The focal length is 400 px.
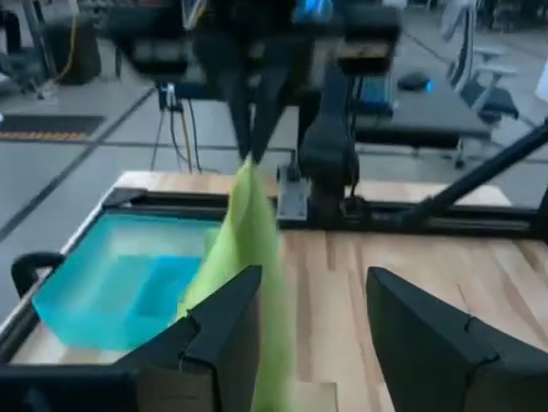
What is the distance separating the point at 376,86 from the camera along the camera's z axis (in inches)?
41.42

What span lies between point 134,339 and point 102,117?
333.9 centimetres

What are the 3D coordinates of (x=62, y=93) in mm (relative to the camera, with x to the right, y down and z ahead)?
(-2061, -1096, 3901)

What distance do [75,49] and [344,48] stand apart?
4.370 metres

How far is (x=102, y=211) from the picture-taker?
653 millimetres

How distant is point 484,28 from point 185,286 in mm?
5841

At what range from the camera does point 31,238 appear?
205.1 cm

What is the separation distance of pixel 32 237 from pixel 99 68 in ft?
9.046

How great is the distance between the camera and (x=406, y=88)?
3.706 feet

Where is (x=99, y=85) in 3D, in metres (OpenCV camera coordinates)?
(-1.793, -1.230, 4.116)

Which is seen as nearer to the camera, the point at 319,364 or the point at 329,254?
the point at 319,364

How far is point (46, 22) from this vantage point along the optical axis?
3703mm

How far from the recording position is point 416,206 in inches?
25.30

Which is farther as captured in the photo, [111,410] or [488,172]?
[488,172]

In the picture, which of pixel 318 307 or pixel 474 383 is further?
pixel 318 307

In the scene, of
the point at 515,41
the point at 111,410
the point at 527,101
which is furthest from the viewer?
the point at 515,41

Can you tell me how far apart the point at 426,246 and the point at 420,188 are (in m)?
0.172

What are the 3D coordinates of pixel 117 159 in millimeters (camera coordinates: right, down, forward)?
(-1082, -319, 2774)

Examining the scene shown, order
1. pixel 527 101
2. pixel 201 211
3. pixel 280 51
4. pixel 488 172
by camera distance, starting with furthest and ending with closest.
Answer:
pixel 527 101
pixel 201 211
pixel 488 172
pixel 280 51

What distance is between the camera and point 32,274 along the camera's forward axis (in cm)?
53.8

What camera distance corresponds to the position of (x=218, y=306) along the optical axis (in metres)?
0.079

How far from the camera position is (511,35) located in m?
5.112

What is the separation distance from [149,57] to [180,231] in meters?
0.368
